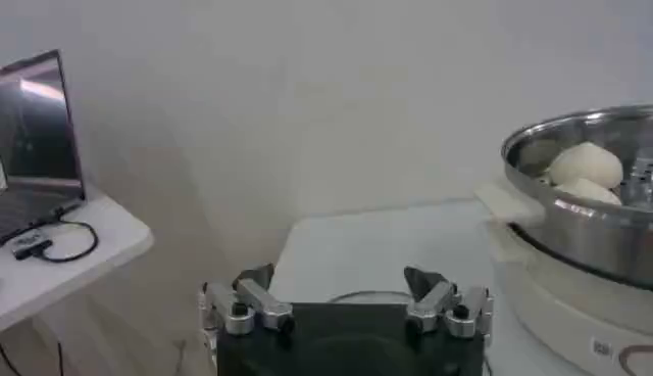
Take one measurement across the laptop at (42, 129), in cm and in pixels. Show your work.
True span ≈ 29.7 cm
Edge pixels: (42, 54), (42, 222)
Apparent span = 222 - 54 = 168 px
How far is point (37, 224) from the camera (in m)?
0.53
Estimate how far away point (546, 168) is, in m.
0.47
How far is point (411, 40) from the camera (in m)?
0.63
